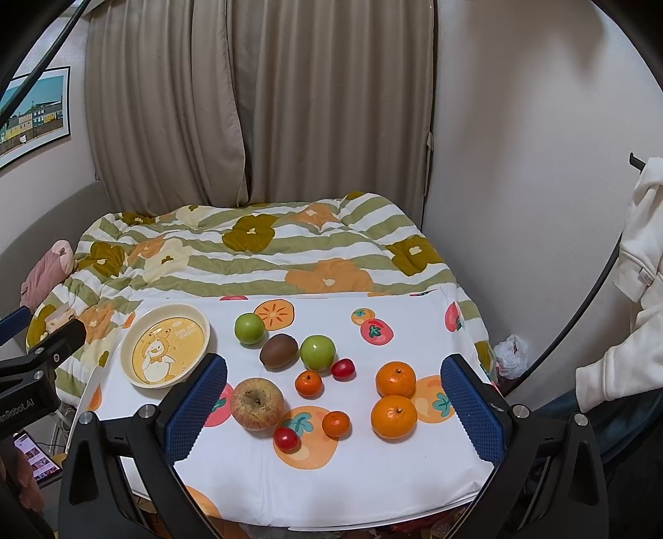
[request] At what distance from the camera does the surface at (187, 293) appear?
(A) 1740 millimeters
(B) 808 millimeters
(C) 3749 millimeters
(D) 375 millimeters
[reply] B
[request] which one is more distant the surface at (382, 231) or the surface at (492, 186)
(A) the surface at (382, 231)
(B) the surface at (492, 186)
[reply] A
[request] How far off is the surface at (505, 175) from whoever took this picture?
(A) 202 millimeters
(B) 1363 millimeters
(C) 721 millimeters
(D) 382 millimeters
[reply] C
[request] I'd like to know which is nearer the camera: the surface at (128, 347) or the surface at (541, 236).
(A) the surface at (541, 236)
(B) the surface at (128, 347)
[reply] B
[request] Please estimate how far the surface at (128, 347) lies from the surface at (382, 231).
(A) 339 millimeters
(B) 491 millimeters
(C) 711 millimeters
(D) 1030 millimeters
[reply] D
